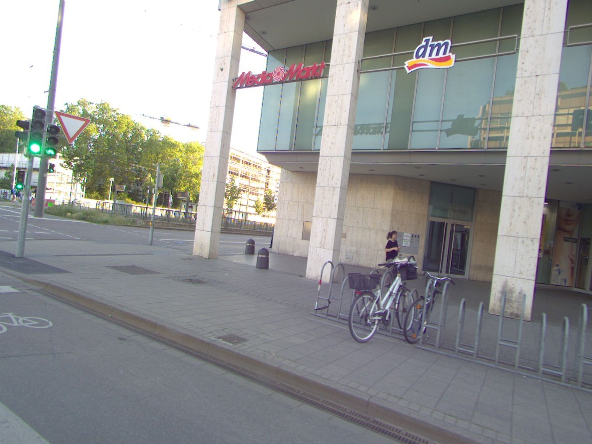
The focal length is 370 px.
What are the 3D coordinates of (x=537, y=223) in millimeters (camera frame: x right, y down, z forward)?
(5505, 35, 8321)

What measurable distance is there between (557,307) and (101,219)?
26.9 m

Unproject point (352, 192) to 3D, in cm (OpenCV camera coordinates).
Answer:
(267, -134, 1735)

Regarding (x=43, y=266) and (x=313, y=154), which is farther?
(x=313, y=154)

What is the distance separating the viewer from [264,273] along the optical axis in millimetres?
11782

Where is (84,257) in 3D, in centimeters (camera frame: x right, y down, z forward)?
(-621, 101, 1071)

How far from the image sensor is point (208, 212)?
13.7 metres

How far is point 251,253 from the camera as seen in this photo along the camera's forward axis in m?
16.9

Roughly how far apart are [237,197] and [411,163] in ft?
116

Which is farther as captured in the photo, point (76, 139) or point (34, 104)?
point (76, 139)

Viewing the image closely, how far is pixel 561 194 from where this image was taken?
15.8m

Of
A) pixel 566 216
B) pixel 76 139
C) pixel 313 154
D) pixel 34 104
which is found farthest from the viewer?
pixel 566 216

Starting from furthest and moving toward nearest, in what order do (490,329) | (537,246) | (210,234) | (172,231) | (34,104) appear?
(172,231), (210,234), (34,104), (537,246), (490,329)

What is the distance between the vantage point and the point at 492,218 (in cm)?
1712

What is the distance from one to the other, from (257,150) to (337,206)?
721 centimetres

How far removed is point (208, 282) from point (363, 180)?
33.2 ft

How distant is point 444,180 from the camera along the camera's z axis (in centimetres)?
1597

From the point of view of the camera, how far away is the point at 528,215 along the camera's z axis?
8428mm

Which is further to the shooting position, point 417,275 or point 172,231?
point 172,231

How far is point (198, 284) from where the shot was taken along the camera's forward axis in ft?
29.1

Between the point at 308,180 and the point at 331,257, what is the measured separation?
806 centimetres

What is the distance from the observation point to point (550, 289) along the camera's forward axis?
1707 cm

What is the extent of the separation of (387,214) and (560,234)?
29.2 feet
